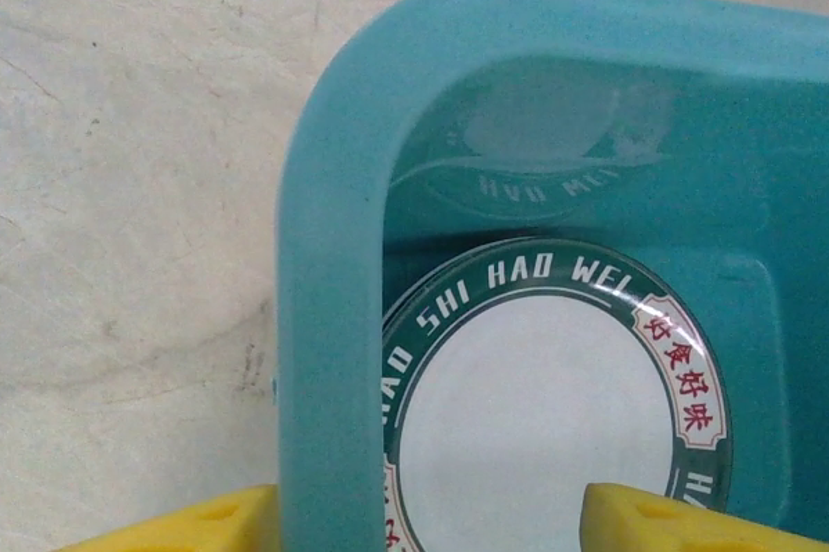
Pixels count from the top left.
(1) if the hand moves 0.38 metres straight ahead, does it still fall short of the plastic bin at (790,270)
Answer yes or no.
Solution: no
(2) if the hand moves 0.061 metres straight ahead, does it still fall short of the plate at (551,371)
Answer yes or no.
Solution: yes
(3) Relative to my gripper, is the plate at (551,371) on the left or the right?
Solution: right
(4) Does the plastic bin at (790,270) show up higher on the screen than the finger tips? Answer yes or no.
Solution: yes
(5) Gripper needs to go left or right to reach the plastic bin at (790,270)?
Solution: right
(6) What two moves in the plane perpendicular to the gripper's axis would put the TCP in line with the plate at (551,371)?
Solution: 0.053 metres to the right and 0.058 metres down
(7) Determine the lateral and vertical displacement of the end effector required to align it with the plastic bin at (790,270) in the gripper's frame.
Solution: 0.208 metres to the right and 0.045 metres down
